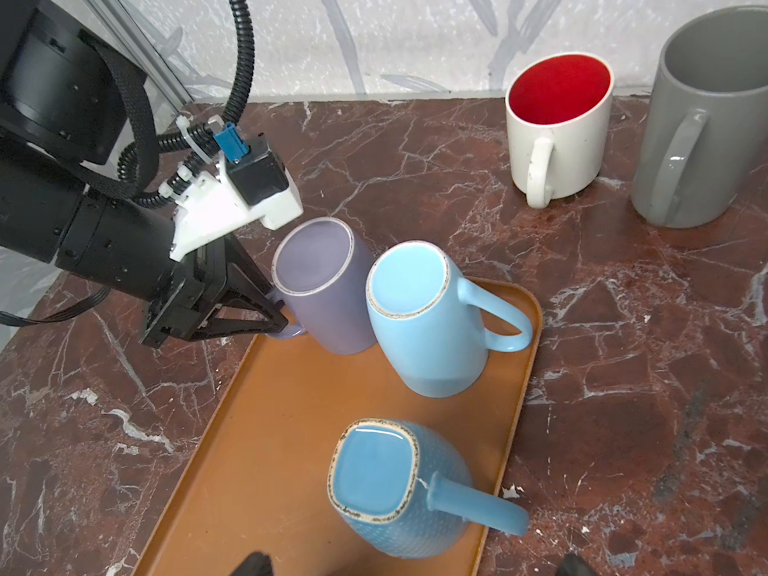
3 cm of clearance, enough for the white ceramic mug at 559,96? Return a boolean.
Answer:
false
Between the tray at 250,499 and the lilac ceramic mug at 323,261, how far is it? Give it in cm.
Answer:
approx 20.3 cm
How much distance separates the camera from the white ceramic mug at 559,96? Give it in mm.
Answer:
It's 358 mm away.
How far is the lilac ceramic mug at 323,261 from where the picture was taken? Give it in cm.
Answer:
It's roughly 32.9 cm from the lens.
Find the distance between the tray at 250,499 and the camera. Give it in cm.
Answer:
Somewhere near 33.9 cm.
